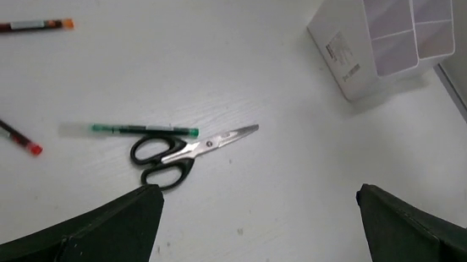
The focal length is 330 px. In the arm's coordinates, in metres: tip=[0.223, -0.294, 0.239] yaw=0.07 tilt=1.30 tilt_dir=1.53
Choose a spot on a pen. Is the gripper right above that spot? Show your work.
Pen: at (6, 129)
Spot straight below the gripper: (185, 248)
Offset right in the image ~ -0.180 m
Offset up in the image ~ 0.102 m
Image right, in the arm's axes = (cos(yaw), sin(yaw)) = (cos(0.07), sin(0.07)) = (0.998, 0.070)
Image up, in the arm's axes = (-sin(yaw), cos(yaw)) = (-0.070, 0.998)
Move = offset right * image right + offset up * image up = -0.180 * (0.998, 0.070) + 0.102 * (-0.070, 0.998) = (-0.187, 0.089) m
Target = tip + move = (0.223, -0.294) + (-0.187, 0.089) = (0.036, -0.205) m
Distance to move = sqrt((-0.187)**2 + 0.089**2) = 0.207 m
Lined up (within 0.02 m)? 0.207 >= 0.02, so no
